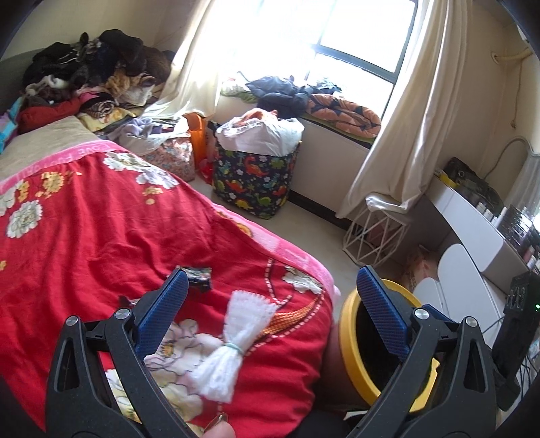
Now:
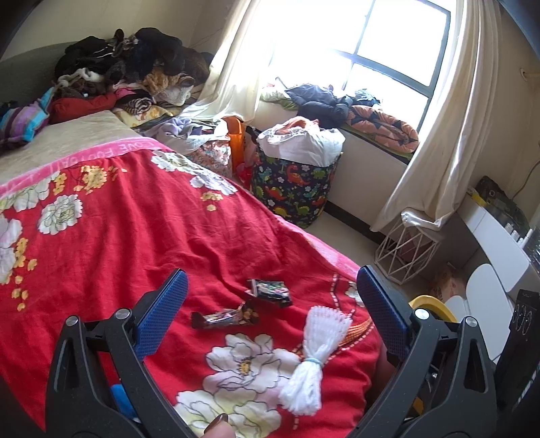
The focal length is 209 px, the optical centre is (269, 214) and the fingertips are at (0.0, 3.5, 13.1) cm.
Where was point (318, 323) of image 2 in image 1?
[237, 308]
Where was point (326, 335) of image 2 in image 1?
[246, 321]
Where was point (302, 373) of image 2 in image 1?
[214, 357]
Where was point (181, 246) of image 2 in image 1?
[117, 237]
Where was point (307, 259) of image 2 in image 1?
[238, 245]
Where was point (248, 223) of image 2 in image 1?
[182, 214]
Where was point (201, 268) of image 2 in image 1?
[135, 257]
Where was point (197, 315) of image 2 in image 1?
[124, 299]
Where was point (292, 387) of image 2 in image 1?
[201, 370]
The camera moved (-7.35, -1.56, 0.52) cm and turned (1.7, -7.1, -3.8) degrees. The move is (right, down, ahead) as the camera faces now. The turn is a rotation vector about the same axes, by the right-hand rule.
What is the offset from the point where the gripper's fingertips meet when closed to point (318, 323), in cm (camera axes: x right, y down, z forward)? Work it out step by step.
Same point in image 1: (237, 308)
Lens distortion: too large to triangulate
Depth ≈ 21.6 cm
Right of the camera ≈ 5.7 cm
Down from the camera ≈ 12.9 cm
Offset = (right, down, depth) − fingertips = (5.7, 12.9, 21.6) − (0.0, 3.5, 13.1) = (5.7, 9.4, 8.5) cm
If I closed now, would that point be between the fingertips? no
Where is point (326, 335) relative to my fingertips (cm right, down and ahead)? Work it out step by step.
Same point in image 1: (246, 321)
Lens distortion: too large to triangulate
Depth ≈ 20.3 cm
Right of the camera ≈ 6.6 cm
Down from the camera ≈ 13.9 cm
Offset = (right, down, depth) − fingertips = (6.6, 13.9, 20.3) − (0.0, 3.5, 13.1) = (6.6, 10.4, 7.2) cm
If I closed now, would that point be between the fingertips? no
